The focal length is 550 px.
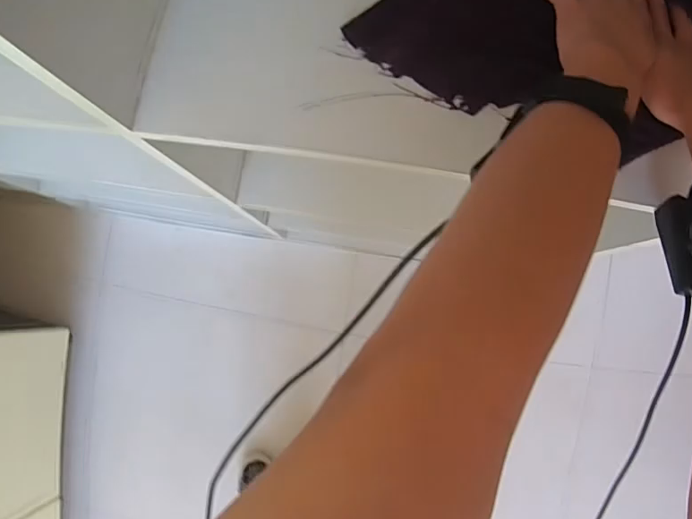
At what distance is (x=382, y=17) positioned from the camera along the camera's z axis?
38.5cm

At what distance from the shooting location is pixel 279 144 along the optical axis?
0.39 meters

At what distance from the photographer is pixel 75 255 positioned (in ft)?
3.75

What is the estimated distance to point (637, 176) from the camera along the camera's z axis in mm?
375

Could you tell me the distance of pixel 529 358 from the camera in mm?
182

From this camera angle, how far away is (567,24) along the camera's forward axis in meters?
0.34

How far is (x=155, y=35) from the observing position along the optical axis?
0.40 meters

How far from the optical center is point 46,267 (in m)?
1.15
